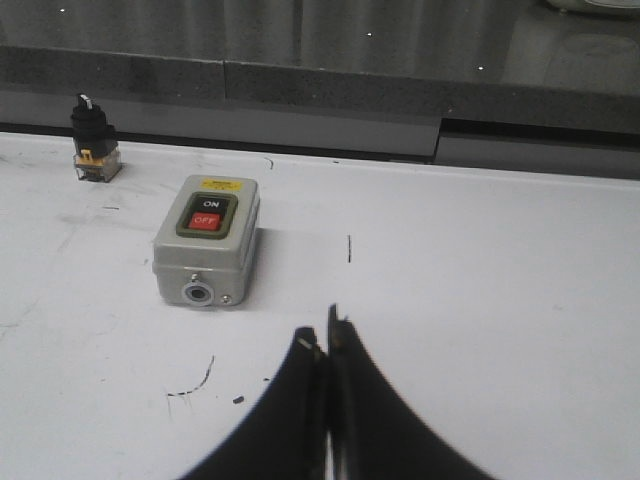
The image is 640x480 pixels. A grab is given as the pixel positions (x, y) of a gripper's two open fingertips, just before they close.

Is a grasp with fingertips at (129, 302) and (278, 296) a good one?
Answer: No

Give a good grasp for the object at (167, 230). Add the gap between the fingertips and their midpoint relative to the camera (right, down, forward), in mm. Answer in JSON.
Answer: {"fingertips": [[150, 240], [270, 249]], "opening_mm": 86, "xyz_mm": [-76, 12, 351]}

